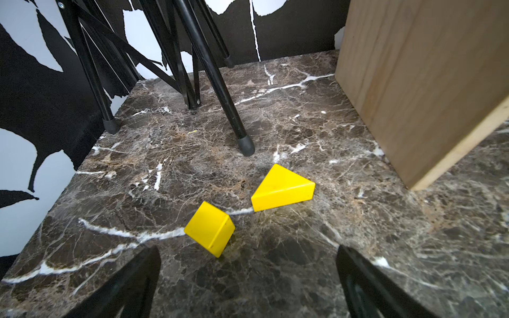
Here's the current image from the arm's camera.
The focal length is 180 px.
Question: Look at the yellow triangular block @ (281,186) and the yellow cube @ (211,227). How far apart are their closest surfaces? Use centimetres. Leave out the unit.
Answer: 2.3

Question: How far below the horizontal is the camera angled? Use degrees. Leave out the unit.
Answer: 51

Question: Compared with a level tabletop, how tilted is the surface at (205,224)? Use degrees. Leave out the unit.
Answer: 8

